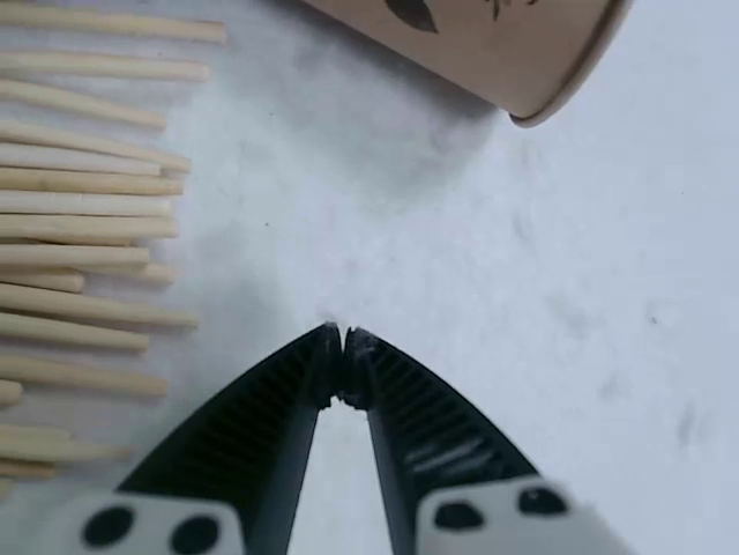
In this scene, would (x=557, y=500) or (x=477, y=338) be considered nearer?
(x=557, y=500)

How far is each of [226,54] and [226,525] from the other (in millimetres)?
141

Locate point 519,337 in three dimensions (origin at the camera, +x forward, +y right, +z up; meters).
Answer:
(0.176, 0.052, -0.023)

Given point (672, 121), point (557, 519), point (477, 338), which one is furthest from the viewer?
point (672, 121)

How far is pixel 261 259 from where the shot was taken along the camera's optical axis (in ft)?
0.515

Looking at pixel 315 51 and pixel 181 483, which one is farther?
pixel 315 51

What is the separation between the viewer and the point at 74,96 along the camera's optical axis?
0.147 metres

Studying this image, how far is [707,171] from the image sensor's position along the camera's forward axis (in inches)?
8.55

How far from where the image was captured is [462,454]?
0.289ft

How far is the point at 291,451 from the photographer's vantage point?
95 mm

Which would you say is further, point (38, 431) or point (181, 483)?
point (38, 431)

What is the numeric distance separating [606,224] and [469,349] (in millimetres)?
75

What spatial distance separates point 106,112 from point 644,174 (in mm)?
192

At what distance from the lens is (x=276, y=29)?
0.570 feet

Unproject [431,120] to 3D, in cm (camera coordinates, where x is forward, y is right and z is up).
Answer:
(18.4, 2.4, 5.2)

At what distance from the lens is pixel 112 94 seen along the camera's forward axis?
15.4 cm

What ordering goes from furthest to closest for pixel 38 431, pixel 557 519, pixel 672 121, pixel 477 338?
pixel 672 121 > pixel 477 338 > pixel 38 431 > pixel 557 519

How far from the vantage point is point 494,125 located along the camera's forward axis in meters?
0.191

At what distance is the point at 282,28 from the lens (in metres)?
0.174

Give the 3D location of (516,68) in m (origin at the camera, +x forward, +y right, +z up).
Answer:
(0.132, 0.039, 0.050)

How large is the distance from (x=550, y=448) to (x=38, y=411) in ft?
0.493

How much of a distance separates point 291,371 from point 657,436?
0.142 metres

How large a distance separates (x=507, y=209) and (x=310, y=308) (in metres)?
0.079
